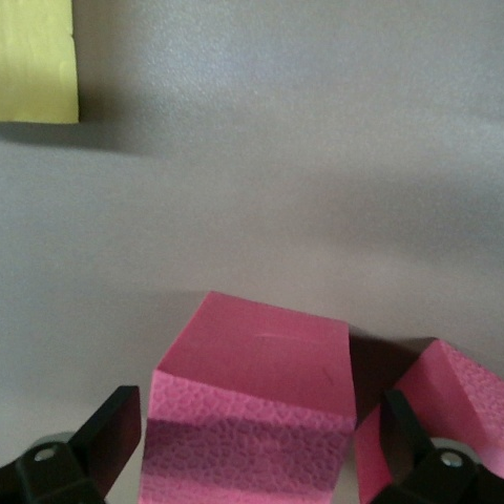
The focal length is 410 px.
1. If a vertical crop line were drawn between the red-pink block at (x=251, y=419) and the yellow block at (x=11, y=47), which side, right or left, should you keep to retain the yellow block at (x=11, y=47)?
Left
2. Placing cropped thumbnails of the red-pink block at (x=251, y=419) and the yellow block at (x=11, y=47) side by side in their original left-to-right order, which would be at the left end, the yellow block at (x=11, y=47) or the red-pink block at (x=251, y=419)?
The yellow block
